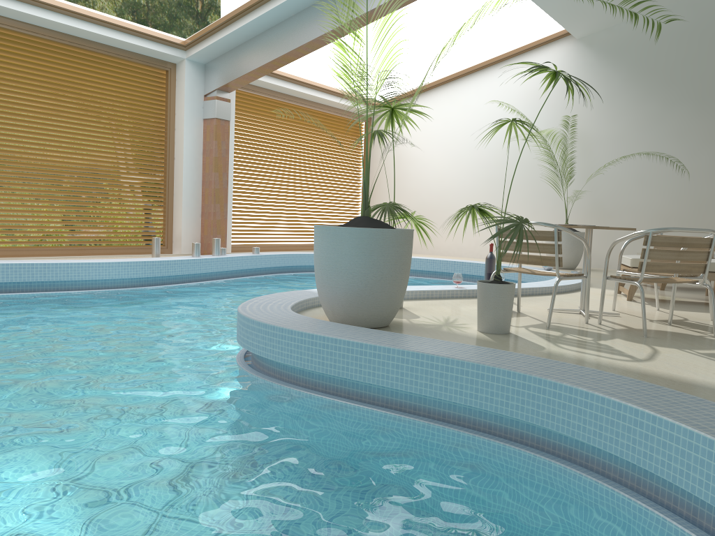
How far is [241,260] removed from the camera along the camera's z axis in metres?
9.20

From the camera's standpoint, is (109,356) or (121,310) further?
(121,310)

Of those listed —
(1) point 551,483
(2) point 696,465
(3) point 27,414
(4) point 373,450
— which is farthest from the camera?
(3) point 27,414

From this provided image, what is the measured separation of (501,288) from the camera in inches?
154

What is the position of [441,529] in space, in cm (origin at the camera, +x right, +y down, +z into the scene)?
(26, 82, 193)

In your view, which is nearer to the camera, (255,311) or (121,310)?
(255,311)

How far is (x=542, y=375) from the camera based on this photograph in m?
2.59

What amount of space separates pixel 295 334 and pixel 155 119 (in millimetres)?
7565

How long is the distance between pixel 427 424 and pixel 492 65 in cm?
1075

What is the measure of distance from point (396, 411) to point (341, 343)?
44 centimetres

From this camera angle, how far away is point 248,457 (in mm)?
2438

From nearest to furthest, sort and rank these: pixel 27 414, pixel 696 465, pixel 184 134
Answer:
pixel 696 465
pixel 27 414
pixel 184 134

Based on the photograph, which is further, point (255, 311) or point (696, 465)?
point (255, 311)

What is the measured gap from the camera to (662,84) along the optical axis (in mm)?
10485

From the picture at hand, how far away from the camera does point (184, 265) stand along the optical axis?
8.10m

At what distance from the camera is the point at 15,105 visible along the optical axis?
26.6 feet

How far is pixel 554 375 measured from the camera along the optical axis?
259 cm

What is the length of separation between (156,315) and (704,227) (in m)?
8.89

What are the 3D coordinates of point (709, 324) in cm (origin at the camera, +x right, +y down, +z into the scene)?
(272, 44, 479)

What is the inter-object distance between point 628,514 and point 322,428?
50.9 inches

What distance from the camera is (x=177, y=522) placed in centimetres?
190

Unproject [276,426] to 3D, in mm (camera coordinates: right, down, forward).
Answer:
(-367, 719, 2817)

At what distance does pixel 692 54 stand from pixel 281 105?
7.25 meters
